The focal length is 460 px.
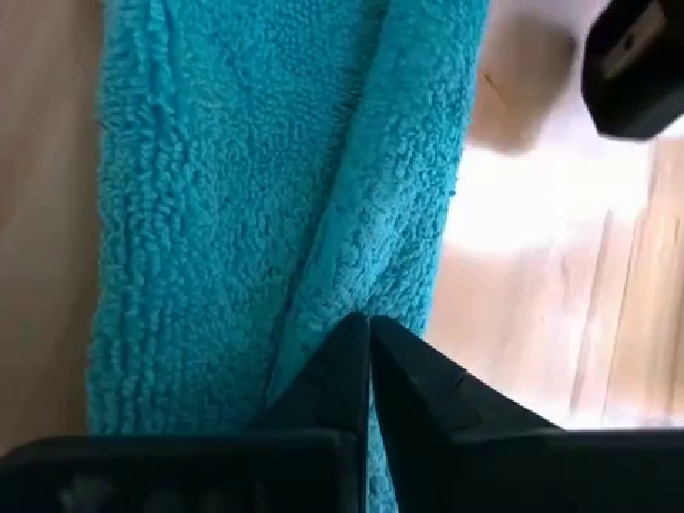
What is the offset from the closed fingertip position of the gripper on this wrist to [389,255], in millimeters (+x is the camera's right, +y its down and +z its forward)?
(3, -18, 8)

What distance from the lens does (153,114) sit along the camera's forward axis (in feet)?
0.294

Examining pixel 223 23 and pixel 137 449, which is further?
pixel 223 23

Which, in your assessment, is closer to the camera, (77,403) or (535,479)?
(535,479)

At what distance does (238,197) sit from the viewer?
0.103 metres

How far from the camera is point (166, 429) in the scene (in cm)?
8.9

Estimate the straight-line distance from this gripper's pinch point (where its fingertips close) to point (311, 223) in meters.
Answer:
0.031

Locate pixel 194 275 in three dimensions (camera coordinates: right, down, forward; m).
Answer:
(-0.030, 0.004, 0.094)

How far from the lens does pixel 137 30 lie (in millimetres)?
88

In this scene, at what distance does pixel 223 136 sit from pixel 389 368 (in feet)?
0.197

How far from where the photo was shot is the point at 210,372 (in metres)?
0.096

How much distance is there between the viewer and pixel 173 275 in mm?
91

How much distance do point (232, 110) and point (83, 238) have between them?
4.1cm

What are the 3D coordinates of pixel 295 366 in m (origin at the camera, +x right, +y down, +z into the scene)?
(-0.010, 0.024, 0.102)

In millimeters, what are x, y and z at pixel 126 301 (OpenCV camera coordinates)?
(-41, 9, 87)

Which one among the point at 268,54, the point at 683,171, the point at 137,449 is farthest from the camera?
the point at 683,171

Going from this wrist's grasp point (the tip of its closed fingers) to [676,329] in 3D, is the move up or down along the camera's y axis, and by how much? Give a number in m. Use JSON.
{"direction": "down", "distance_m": 0.031}

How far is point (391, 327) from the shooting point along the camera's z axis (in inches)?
3.81

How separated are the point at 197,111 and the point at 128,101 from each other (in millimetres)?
14

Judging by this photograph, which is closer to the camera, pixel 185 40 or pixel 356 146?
pixel 185 40

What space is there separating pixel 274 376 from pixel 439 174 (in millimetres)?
68

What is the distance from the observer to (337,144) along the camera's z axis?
11.7 centimetres

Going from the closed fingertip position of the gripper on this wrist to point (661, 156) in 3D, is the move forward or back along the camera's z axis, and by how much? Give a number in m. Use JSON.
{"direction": "forward", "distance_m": 0.165}

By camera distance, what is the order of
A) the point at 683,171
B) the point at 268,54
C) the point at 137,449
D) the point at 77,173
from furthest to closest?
the point at 683,171
the point at 268,54
the point at 77,173
the point at 137,449

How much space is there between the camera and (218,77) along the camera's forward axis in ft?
0.329
